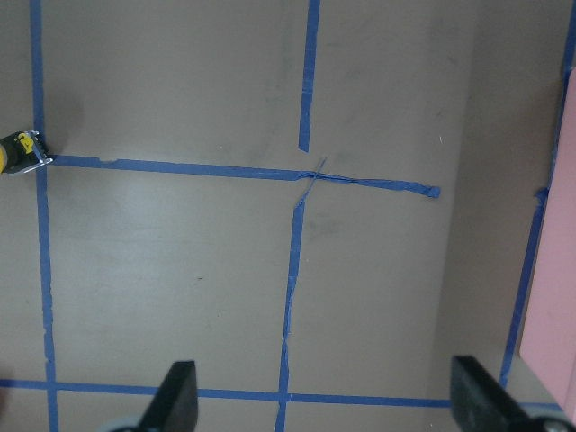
lens-to-point at (405, 41) distance: 374 mm.
range to the point at (43, 192): 395 mm.
the point at (368, 235) camera range: 412 mm.
